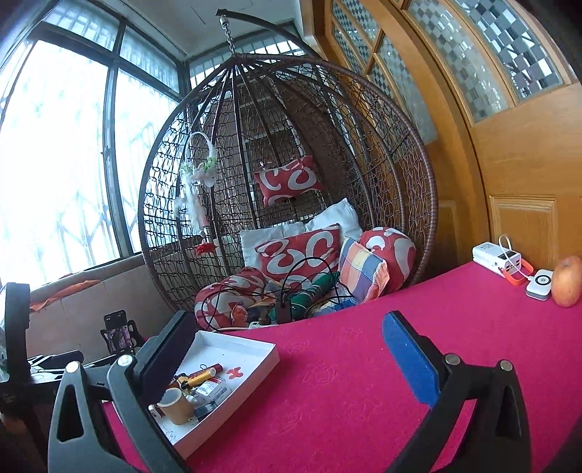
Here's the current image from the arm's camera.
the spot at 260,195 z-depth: 112.6 cm
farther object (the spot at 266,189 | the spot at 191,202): The spot at 266,189
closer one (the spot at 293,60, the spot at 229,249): The spot at 293,60
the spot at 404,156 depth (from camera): 62.7 cm
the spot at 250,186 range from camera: 110.9 cm
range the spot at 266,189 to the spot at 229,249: 33.6 cm
